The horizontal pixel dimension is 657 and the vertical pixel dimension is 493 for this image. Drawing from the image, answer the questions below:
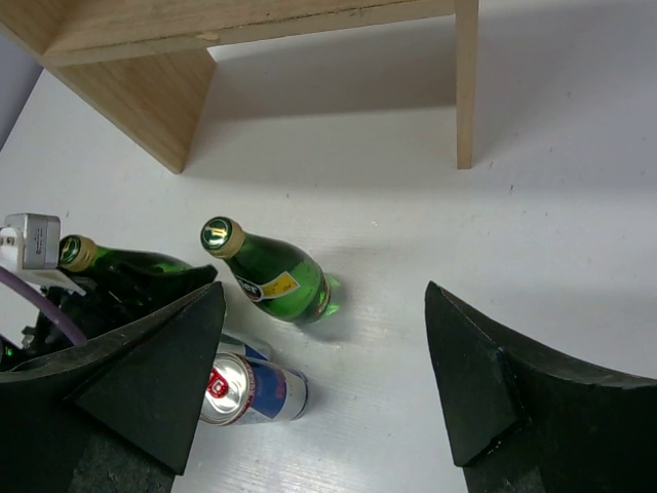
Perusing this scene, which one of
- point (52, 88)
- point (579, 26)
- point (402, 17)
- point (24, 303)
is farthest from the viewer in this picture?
point (52, 88)

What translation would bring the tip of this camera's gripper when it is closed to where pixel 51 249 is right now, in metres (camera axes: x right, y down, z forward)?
(-0.204, -0.015, 0.144)

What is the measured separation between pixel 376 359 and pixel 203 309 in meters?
0.30

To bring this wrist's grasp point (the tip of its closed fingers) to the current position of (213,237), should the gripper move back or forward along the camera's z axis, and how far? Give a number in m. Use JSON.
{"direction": "forward", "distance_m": 0.126}

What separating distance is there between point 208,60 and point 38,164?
13.44 inches

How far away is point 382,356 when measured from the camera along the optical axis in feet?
1.31

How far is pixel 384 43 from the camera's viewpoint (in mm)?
541

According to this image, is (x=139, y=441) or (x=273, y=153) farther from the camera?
(x=273, y=153)

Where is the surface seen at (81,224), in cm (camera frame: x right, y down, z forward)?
(-37.1, -2.9, 58.2)

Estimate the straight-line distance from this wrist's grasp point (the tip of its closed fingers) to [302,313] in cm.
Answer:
23.4

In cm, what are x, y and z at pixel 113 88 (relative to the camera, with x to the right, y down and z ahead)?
(-24.9, -17.3, 44.5)

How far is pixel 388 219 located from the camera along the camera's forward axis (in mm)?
449

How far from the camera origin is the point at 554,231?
394mm

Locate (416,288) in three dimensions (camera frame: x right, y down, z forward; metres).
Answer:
(0.081, 0.045, 0.413)

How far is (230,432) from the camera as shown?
41.5 cm

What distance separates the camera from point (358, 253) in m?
0.45

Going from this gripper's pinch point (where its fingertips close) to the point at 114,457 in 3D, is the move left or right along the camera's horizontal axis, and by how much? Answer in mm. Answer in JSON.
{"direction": "left", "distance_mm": 39}

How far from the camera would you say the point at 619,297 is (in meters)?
0.36

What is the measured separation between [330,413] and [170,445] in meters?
0.31

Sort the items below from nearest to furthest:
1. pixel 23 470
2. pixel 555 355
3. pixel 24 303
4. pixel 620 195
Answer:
pixel 23 470
pixel 555 355
pixel 620 195
pixel 24 303

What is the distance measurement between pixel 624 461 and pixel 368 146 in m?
0.47

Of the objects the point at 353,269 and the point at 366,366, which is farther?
the point at 353,269

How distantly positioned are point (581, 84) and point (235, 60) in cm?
47.1

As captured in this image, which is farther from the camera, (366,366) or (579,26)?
(579,26)

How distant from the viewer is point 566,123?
43.0 centimetres

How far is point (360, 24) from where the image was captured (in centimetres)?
28.9

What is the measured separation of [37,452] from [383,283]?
0.38 m
